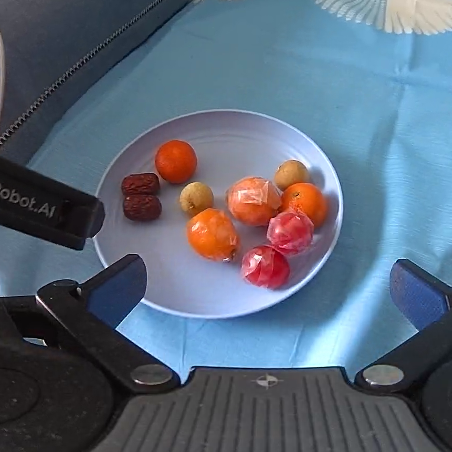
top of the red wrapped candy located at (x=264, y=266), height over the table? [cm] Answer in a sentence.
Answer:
It reaches 2.6 cm.
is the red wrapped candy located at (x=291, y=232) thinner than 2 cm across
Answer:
no
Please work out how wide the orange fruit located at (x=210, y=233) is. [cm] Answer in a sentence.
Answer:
It measures about 3.4 cm.
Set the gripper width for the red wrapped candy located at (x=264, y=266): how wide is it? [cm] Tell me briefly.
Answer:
The red wrapped candy located at (x=264, y=266): about 3.4 cm.
